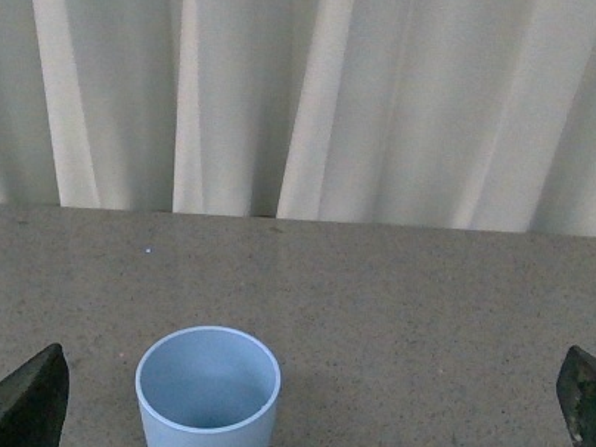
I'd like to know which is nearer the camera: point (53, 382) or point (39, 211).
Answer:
Point (53, 382).
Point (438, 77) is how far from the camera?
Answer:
Approximately 23.8 inches.
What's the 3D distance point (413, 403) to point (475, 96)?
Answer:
Approximately 13.0 inches.
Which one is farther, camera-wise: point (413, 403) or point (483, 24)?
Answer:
Point (483, 24).
